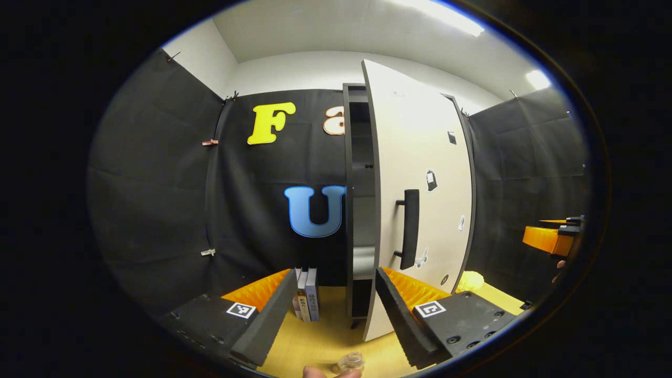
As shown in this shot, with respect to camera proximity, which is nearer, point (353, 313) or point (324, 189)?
point (353, 313)

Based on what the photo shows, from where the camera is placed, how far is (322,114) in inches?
35.27

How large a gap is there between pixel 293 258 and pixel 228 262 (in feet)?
1.34

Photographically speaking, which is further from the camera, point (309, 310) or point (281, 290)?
point (309, 310)

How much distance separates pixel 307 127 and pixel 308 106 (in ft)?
0.62

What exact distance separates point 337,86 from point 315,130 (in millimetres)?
457

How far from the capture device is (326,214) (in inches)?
32.26

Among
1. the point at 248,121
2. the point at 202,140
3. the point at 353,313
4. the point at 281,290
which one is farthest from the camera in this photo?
the point at 248,121

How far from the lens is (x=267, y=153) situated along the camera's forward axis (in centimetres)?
83.3

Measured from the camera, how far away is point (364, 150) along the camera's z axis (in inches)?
26.18

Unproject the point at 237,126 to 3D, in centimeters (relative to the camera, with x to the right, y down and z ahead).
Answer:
(-60.3, -45.4, 82.6)

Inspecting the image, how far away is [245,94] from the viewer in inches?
34.74

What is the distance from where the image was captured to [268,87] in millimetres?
908

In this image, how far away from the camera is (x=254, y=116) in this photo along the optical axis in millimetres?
846

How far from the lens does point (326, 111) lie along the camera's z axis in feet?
2.96

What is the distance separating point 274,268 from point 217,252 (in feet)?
1.16

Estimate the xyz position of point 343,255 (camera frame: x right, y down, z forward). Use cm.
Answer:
(4.1, 37.4, 80.9)

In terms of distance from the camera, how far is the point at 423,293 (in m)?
0.09

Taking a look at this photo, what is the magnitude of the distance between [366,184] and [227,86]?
1.37 meters

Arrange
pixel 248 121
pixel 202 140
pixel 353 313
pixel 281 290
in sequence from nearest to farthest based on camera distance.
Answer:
pixel 281 290, pixel 353 313, pixel 202 140, pixel 248 121

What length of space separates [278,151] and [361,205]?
543 mm

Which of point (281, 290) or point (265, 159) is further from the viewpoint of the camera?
point (265, 159)

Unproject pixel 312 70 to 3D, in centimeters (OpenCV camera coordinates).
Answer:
(-17.4, -104.8, 94.6)
